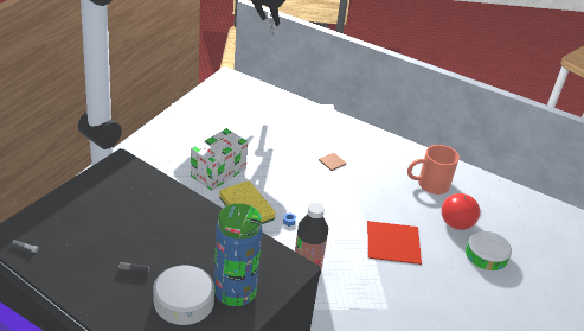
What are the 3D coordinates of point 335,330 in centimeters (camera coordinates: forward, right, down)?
(135.1, 7.9, 30.0)

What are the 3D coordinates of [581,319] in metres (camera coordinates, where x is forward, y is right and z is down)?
(1.432, 0.541, 0.289)

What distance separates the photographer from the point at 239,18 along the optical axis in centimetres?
198.7

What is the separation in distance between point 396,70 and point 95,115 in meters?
0.77

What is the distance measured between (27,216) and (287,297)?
1.408 feet

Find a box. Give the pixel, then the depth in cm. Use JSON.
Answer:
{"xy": [218, 159], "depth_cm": 157.1}

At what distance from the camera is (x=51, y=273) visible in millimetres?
1045

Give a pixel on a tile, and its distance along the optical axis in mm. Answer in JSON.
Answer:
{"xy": [393, 242], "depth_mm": 1537}

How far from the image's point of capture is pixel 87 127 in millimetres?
1427

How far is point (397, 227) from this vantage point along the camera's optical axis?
1.57 metres

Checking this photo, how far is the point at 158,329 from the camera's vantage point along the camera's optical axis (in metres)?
0.99

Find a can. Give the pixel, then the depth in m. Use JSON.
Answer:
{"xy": [488, 250], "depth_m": 1.501}

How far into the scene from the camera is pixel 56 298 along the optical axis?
1.01 metres

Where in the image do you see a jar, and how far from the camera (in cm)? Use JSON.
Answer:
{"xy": [237, 254], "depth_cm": 96.1}

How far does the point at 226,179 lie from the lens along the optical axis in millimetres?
1636

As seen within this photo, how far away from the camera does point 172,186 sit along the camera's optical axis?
3.988ft
